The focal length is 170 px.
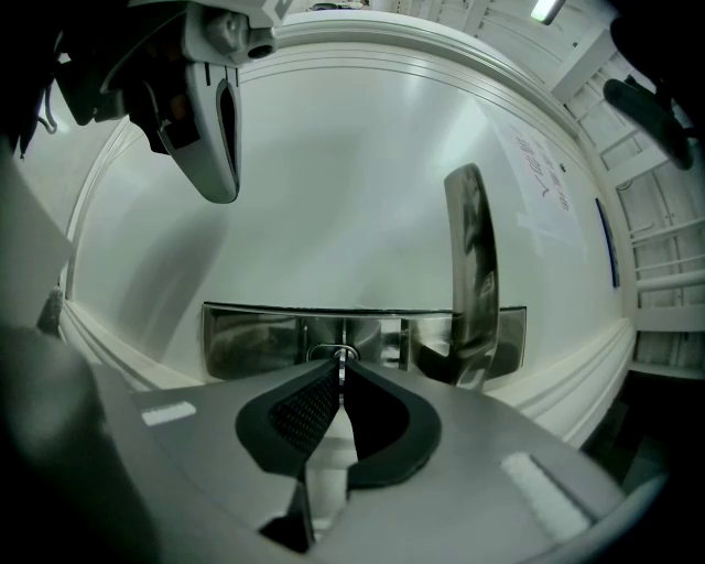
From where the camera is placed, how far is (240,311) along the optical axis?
0.12 m

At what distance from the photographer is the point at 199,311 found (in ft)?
0.41

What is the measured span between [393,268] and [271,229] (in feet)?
0.37

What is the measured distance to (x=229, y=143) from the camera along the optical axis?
0.286ft

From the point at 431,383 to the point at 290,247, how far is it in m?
0.14

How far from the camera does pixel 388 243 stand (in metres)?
0.14

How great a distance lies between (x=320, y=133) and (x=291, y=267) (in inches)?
6.26

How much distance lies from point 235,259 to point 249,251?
16 millimetres

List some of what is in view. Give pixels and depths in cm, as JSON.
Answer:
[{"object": "polished steel lock plate", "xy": [253, 342], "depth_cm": 11.6}, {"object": "handle", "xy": [472, 259], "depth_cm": 7.3}, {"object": "round keyhole", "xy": [336, 353], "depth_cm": 11.5}]

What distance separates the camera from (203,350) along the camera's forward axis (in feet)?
0.38

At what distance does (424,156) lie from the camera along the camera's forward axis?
0.502 feet

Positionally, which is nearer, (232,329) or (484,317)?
(484,317)

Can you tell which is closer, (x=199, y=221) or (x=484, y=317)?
(x=484, y=317)

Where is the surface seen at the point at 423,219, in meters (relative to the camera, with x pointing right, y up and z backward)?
(0.068, 0.056, -0.143)

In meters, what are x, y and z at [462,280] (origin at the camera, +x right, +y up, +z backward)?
(0.059, 0.000, -0.078)

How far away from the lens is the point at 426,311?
133 millimetres

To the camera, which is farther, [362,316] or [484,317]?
[362,316]

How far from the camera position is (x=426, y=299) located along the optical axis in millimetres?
134
